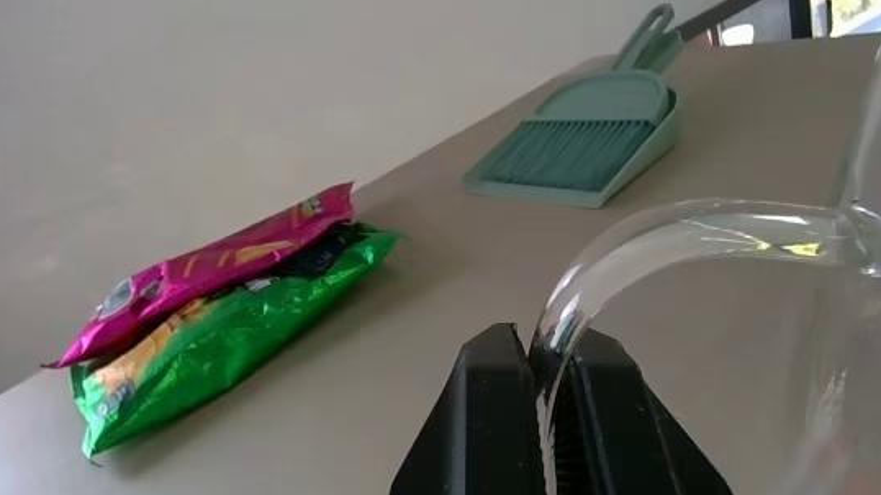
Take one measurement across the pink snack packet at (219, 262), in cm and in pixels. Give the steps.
Physical span: about 20.3 cm
Edges: (71, 343), (350, 191)
Span in the image = sqrt((350 - 71)^2 + (343 - 191)^2) = 318 px
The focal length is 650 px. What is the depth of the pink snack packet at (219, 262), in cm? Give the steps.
Distance = focal length * physical span / span in the image = 650 * 20.3 / 318 = 41.5 cm
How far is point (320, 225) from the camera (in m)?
0.40
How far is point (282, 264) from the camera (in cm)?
38.1
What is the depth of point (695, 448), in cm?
6.9
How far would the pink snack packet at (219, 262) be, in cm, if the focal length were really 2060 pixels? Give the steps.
Distance = focal length * physical span / span in the image = 2060 * 20.3 / 318 = 131.5 cm
